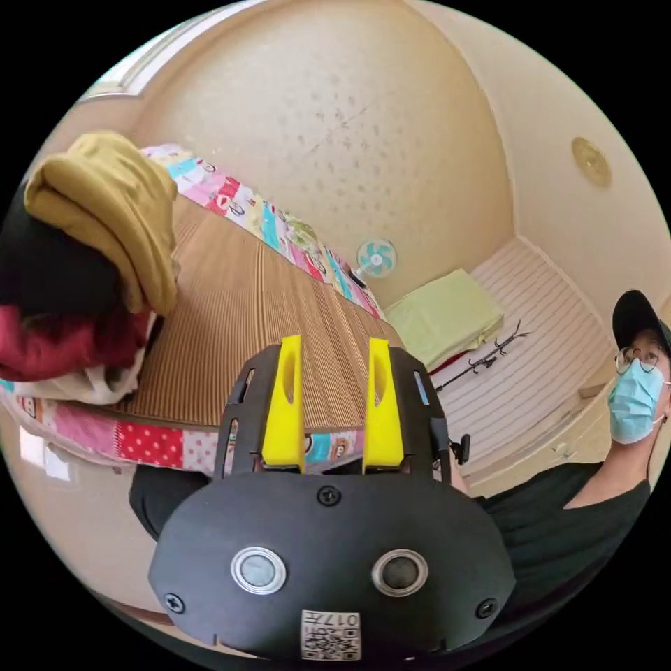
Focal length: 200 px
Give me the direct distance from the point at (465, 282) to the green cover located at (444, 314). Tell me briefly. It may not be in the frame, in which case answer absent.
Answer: Around 0.54 meters, point to point.
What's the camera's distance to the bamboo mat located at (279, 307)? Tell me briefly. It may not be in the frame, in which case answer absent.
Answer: 0.63 meters, roughly.
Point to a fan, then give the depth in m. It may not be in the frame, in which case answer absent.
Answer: (376, 258), 1.63 meters
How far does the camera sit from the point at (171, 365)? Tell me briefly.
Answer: Estimated at 0.27 meters.
